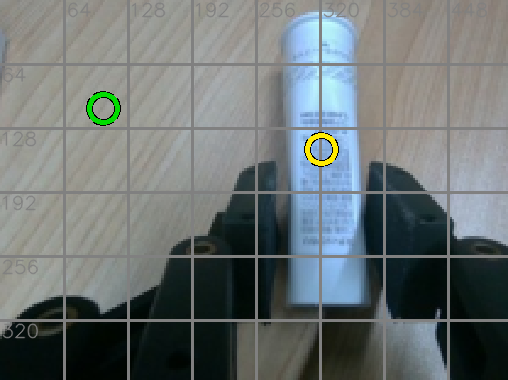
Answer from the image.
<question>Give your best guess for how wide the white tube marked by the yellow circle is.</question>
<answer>Probably around 1.9 centimeters.</answer>
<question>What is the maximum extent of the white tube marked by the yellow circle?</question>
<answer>Roughly 8.2 centimeters.</answer>
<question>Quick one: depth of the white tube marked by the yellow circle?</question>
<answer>It's 9.8 centimeters away.</answer>
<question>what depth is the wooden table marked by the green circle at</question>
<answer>13.0 centimeters.</answer>
